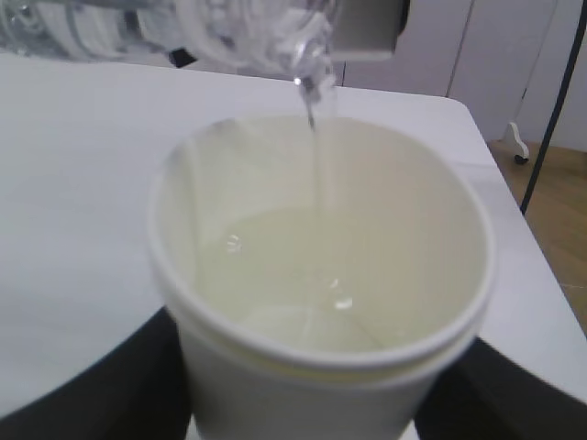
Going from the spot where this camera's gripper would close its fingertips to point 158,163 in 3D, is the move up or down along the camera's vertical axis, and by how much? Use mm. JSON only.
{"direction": "up", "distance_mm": 66}

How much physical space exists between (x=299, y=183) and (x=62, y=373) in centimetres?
15.4

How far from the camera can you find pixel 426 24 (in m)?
1.723

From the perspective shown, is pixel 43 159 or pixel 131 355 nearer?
pixel 131 355

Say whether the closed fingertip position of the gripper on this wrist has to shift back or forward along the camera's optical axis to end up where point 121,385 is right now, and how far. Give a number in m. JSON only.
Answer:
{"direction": "back", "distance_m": 0.044}

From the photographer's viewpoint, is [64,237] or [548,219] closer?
[64,237]

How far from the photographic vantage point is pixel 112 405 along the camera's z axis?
70 millimetres

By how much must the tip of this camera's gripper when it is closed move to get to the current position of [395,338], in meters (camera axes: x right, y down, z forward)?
(0.029, 0.009, 0.017)

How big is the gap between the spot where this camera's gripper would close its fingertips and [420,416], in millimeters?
36

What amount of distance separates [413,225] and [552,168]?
2193 mm

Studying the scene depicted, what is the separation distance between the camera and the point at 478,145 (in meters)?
0.448

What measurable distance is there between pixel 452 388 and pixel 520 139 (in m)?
2.241

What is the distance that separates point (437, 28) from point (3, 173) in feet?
5.666

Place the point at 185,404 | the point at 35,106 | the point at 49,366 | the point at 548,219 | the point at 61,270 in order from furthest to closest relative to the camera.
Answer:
1. the point at 548,219
2. the point at 35,106
3. the point at 61,270
4. the point at 49,366
5. the point at 185,404

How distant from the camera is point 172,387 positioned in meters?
0.096

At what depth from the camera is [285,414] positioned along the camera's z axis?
0.079 meters

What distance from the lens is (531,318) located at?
25.5 cm

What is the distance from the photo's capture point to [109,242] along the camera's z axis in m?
0.286

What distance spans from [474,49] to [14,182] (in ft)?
6.129

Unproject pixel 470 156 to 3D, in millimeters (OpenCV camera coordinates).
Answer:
(166, -46, 425)

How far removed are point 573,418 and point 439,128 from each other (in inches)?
17.26

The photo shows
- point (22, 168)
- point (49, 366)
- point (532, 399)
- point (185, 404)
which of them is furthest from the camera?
point (22, 168)

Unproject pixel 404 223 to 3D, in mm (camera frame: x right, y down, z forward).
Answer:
(30, 5, 123)

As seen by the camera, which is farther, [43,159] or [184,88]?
[184,88]

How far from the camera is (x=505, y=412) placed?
0.067m

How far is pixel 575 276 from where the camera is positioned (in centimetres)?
141.8

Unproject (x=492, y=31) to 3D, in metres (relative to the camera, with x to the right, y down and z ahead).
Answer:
(0.784, -0.686, 1.800)
